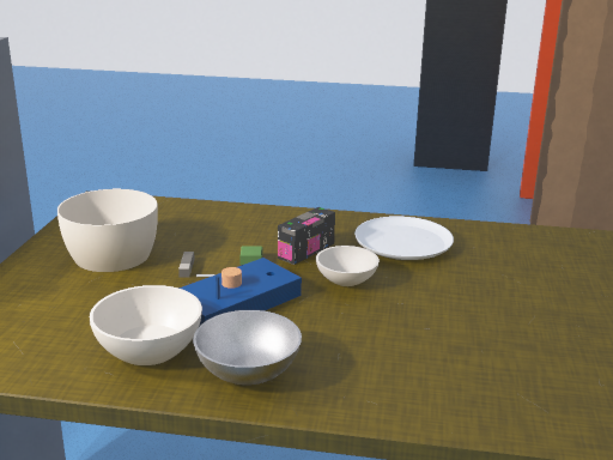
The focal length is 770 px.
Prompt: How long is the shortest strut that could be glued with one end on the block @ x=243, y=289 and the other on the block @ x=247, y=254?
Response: 3 cm

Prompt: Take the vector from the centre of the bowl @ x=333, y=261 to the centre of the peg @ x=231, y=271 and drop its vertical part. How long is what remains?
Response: 18 cm

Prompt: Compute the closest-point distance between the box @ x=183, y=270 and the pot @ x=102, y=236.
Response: 5 cm

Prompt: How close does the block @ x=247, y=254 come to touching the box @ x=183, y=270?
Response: 7 cm

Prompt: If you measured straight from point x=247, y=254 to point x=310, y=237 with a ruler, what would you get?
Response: 10 cm

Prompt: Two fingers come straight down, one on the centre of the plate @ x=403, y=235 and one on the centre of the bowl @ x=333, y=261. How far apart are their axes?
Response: 17 cm

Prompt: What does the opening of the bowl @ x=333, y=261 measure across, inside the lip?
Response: 9 cm

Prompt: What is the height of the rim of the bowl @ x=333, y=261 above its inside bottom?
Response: 3 cm

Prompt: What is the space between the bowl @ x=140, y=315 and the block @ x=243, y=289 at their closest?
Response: 1 cm

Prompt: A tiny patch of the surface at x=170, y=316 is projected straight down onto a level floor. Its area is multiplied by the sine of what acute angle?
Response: 36 degrees

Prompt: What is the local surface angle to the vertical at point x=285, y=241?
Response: 0 degrees

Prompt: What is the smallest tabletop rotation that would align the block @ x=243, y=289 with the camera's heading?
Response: 48 degrees

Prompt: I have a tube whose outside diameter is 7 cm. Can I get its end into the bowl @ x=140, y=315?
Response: yep

